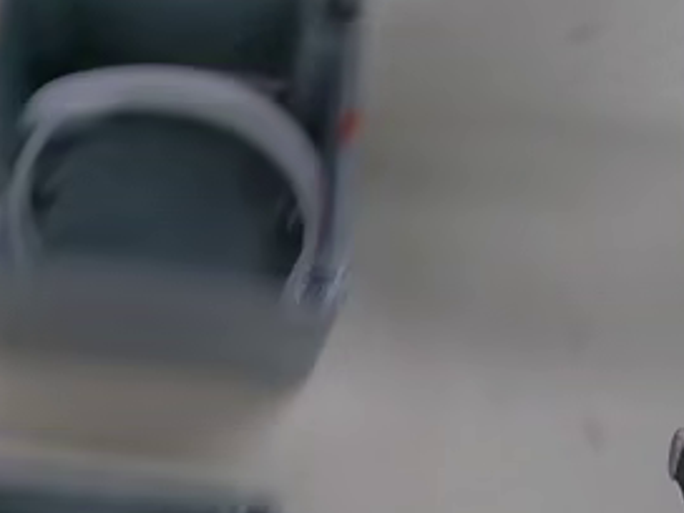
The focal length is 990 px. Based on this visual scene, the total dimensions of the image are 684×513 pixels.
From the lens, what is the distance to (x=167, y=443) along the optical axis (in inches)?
7.72

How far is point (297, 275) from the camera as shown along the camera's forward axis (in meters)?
0.181

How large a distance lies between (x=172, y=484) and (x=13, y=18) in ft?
0.319

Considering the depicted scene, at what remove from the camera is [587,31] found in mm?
260

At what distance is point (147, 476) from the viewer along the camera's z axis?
0.192 m

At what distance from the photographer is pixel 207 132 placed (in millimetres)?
219

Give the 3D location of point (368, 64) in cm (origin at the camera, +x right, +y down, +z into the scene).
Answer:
(0.6, -4.5, 24.4)

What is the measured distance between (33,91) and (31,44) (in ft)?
0.034

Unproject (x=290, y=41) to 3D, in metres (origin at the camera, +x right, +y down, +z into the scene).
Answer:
(-0.011, -0.044, 0.212)

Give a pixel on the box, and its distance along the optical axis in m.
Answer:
(154, 184), 0.214 m

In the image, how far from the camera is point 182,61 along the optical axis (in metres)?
0.220

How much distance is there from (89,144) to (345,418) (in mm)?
81

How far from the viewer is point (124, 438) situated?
0.641 ft

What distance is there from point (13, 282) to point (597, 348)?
0.403 feet

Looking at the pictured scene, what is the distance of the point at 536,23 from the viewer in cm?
25.8
